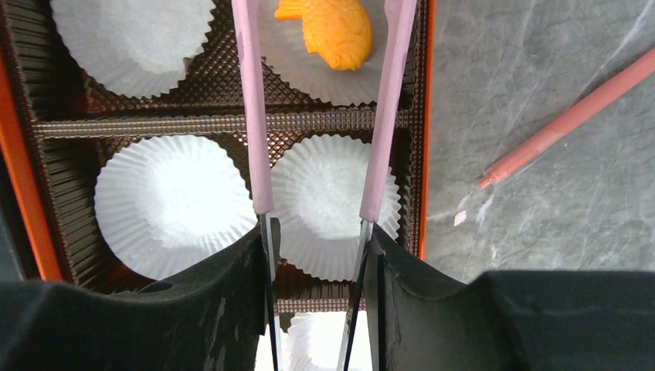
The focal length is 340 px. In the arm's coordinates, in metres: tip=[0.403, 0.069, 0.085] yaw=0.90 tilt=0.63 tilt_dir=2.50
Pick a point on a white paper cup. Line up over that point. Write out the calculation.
White paper cup: pixel (176, 212)
Spot straight below the gripper: (326, 195)
Gap right in the picture ≈ -0.096 m
Gap up in the picture ≈ -0.015 m
Picture right, in the arm's axes = (cos(yaw), sin(yaw)) = (cos(0.90), sin(0.90)) = (0.622, 0.783)
Picture up, in the arm's axes = (-sin(yaw), cos(yaw)) = (-0.783, 0.622)
Move = gap right × picture right + gap up × picture up = -0.096 × (0.622, 0.783) + (-0.015) × (-0.783, 0.622) = (-0.048, -0.084) m
Goal = tip + move = (0.403, 0.069) + (-0.048, -0.084) = (0.355, -0.015) m
Length of the move = √((-0.048)² + (-0.084)²) = 0.097 m
Lined up before moving (within 0.02 m)? 0.097 ≥ 0.02, so no
